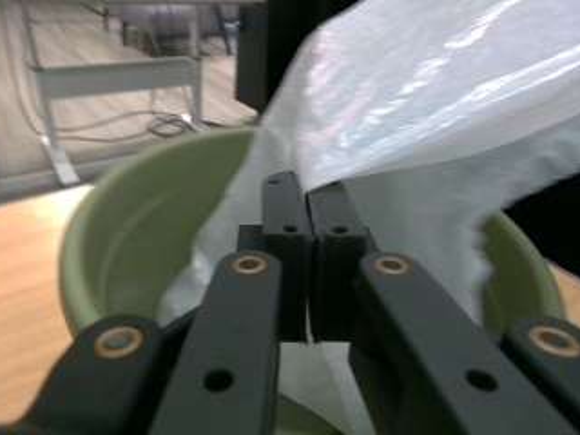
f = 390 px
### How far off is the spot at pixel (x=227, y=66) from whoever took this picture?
3300mm.

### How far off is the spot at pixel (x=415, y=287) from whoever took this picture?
68mm.

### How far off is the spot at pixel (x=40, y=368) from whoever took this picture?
312mm.

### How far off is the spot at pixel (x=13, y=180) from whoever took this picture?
1569mm.

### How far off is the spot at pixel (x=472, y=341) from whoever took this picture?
59mm.

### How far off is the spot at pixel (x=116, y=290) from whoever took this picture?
192mm.

